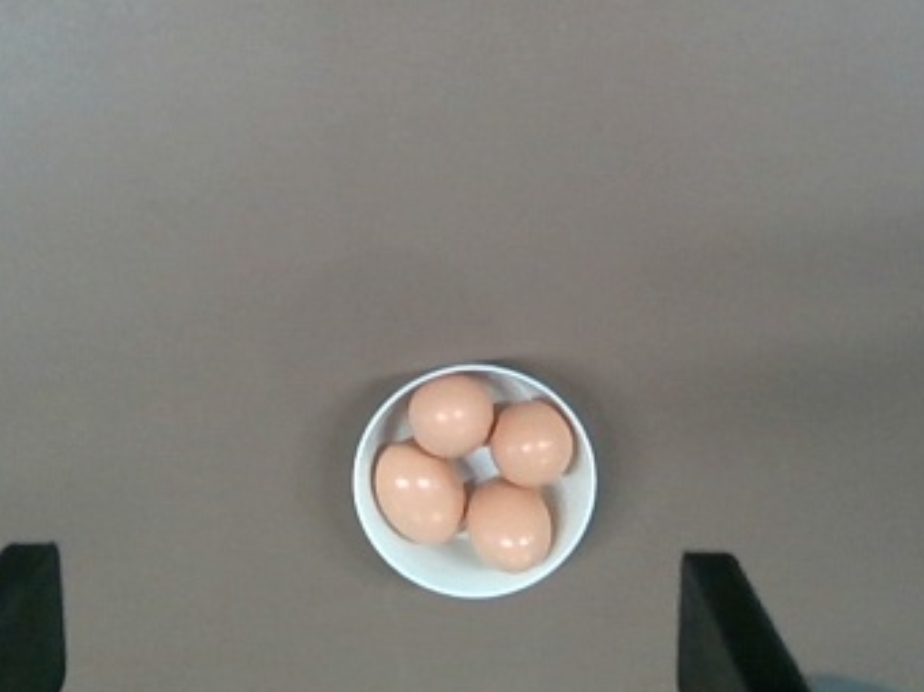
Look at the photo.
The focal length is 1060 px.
**Question:** For this image, determine the depth of the bowl near (445, 568).
**Answer:** roughly 535 millimetres

**Question:** How wide is the smooth tan-orange egg near (451, 410) from the gripper's point of view?
**Answer:** roughly 40 millimetres

**Question:** What's the length of the vector from the smooth tan-orange egg near (451, 410) to the bowl near (445, 568)?
**Answer:** roughly 91 millimetres

